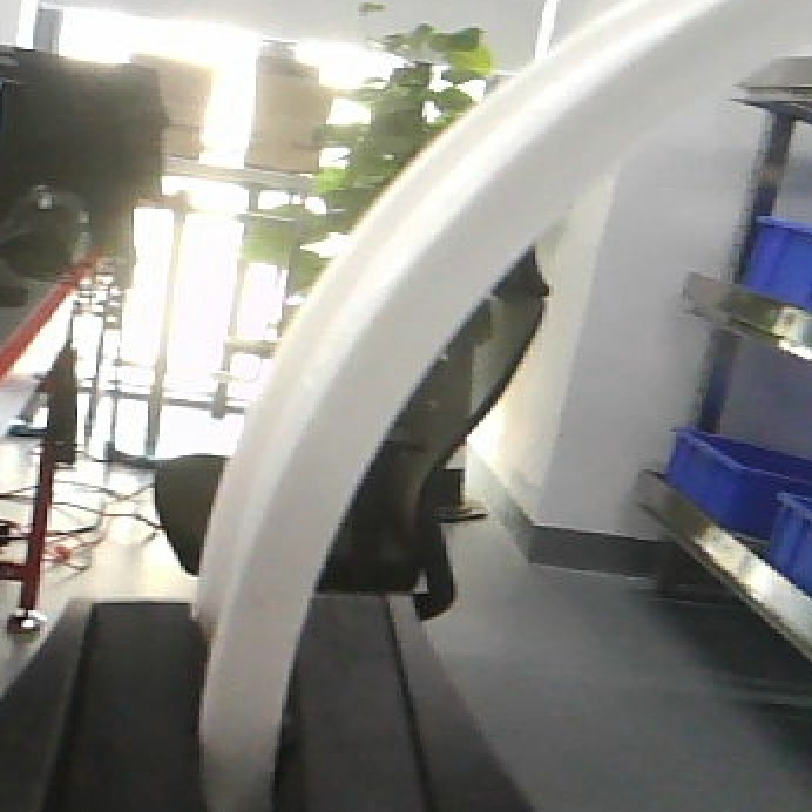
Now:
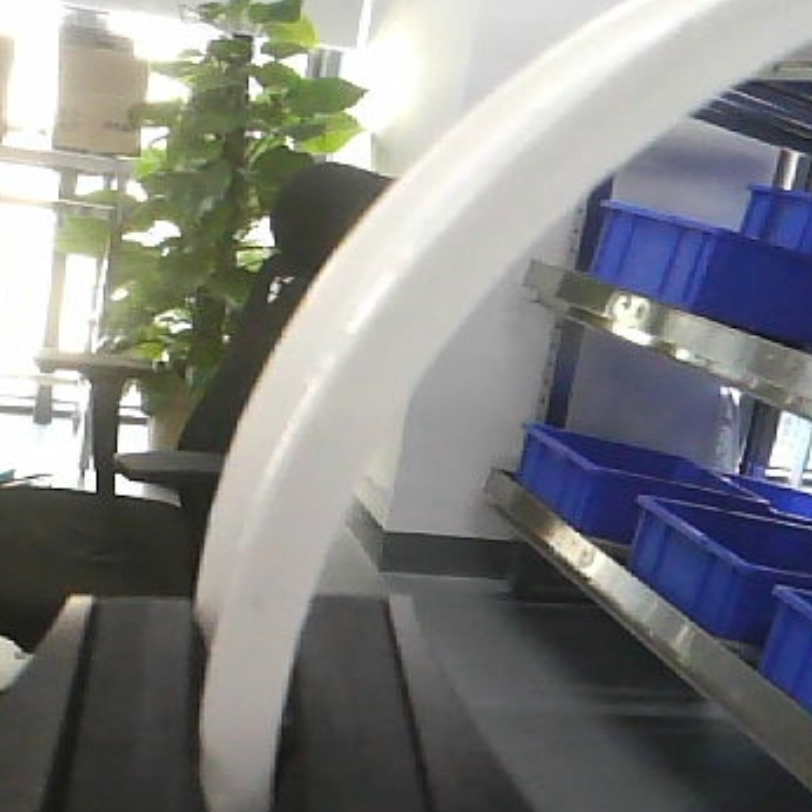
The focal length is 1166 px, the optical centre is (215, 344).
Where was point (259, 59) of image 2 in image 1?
[437, 85]
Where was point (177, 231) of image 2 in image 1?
hidden
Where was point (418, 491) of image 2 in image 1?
[569, 489]
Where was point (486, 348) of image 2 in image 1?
[645, 356]
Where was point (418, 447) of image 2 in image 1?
[576, 447]
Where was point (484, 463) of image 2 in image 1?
[634, 464]
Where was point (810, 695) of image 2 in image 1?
out of view
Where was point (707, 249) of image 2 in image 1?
out of view
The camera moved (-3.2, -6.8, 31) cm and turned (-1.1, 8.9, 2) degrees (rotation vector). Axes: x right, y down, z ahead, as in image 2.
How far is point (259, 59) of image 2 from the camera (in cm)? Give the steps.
In image 1: (437, 85)
Lens distortion: small
Without the rotation = (437, 85) rotated by (1.1, -8.9, -2) degrees = (244, 62)
Shift in x = 244 - 259 = -15 px
Pixels from centre = 244 - 215 = 29 px
Depth = (focal length * move right - pixels from centre * move ahead) / shift = (1166 * (-3.2) - 29 * 31) / (-15) = (-3731.2 - 899) / (-15) = -4630.2 / (-15) = 308.7 cm
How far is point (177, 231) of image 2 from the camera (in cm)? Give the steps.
In image 1: hidden, so can't triangulate
Depth by eye ~ 307.6 cm
